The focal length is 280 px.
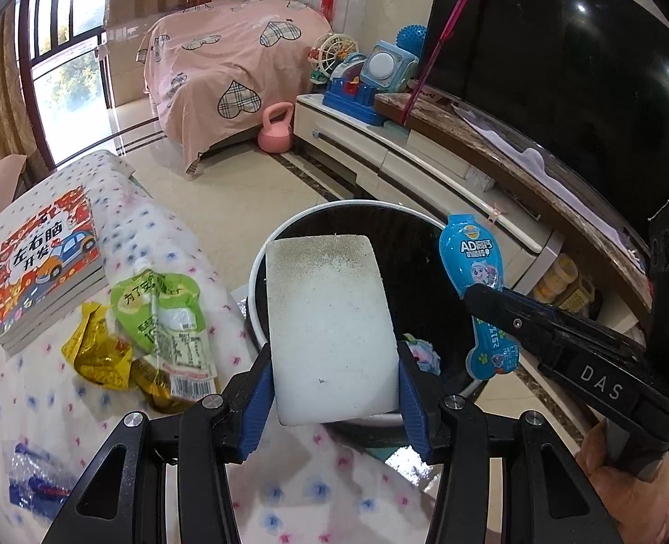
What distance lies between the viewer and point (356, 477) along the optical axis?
0.143m

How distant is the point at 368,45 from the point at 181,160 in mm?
1114

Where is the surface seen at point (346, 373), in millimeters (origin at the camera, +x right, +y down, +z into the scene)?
(4, 36, 96)

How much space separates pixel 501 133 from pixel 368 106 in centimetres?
49.2

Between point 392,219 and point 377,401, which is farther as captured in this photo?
point 392,219

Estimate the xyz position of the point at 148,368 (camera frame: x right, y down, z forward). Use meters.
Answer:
(-0.115, 0.059, 0.139)

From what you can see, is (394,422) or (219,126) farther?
(219,126)

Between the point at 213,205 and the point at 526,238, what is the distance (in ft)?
3.592

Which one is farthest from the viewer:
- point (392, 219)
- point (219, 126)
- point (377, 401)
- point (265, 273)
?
point (219, 126)

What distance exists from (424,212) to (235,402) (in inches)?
35.24

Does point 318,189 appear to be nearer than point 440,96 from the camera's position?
No

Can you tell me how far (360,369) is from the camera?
9.7 cm

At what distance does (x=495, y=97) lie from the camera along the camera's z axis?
684 mm

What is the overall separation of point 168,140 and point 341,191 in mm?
1192

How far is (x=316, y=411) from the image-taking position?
90mm

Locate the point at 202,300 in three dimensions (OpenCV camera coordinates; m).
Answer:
(-0.107, 0.022, 0.209)

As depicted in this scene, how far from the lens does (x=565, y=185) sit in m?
0.608

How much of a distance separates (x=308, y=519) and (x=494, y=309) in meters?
0.166

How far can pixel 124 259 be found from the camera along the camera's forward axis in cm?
22.0

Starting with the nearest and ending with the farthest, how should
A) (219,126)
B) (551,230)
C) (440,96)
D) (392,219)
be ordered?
(392,219) → (551,230) → (440,96) → (219,126)

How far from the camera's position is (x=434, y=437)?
65 millimetres

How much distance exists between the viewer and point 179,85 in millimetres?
905

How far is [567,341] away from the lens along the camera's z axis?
0.079 m
